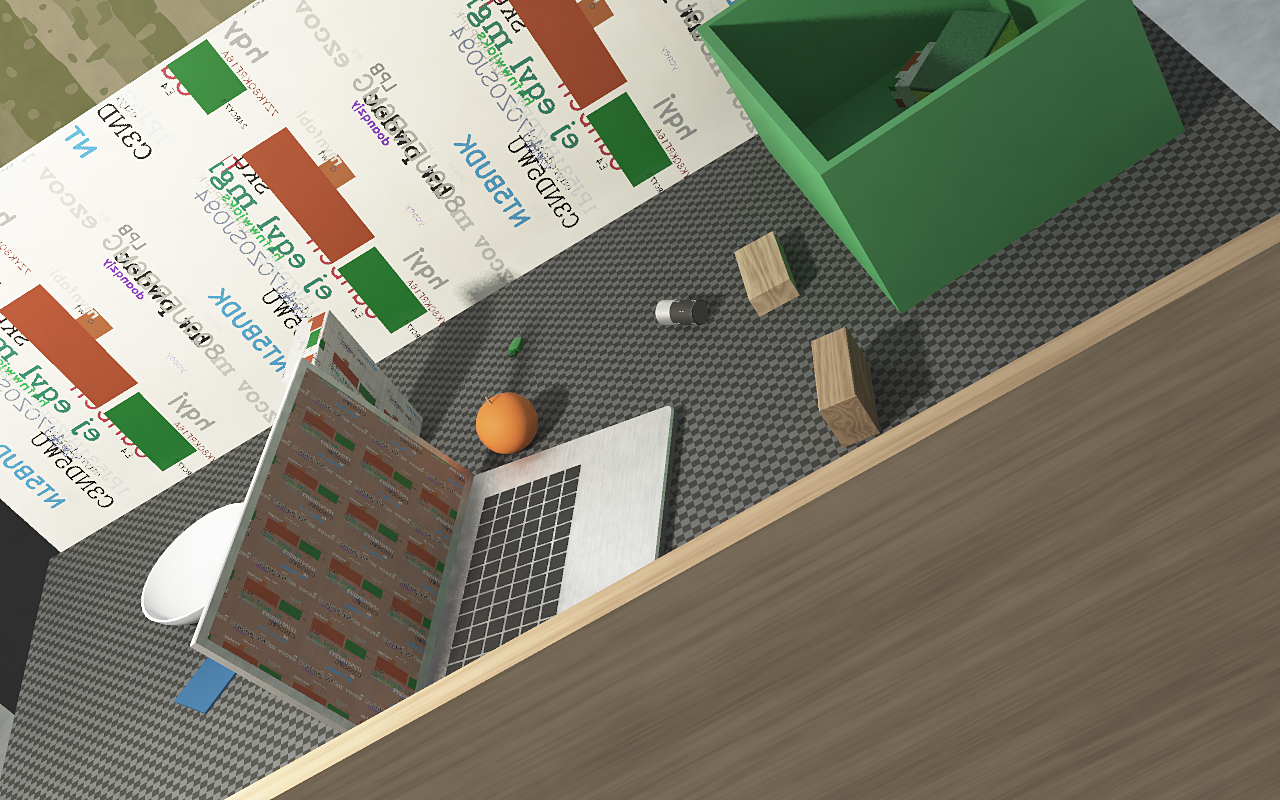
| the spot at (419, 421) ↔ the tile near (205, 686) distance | 0.4 m |
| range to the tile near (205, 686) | 1.6 m |
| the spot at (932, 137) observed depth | 1.4 m |
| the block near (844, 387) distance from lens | 1.4 m |
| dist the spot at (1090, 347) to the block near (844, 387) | 0.5 m |
